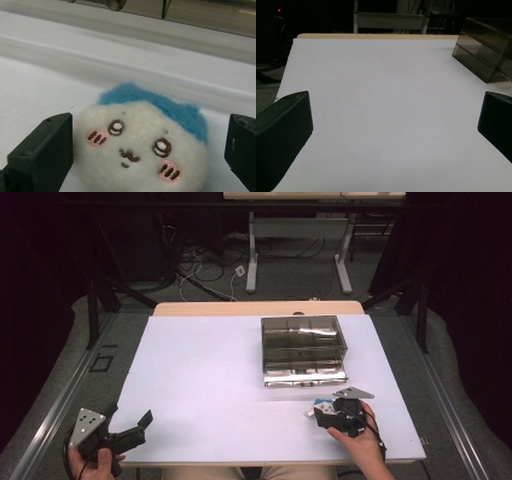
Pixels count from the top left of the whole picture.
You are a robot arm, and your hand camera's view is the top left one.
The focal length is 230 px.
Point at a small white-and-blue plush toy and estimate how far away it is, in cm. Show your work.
Pixel: (145, 157)
Edges: (74, 125), (205, 173)
Size in the image = sqrt((205 - 74)**2 + (173 - 125)**2) = 140 px
Actual size ~ 5.7 cm
Depth = focal length * actual size / size in the image = 230 * 5.7 / 140 = 9.4 cm
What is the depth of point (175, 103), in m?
0.106
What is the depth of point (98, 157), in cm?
9.4
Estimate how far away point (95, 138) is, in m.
0.097
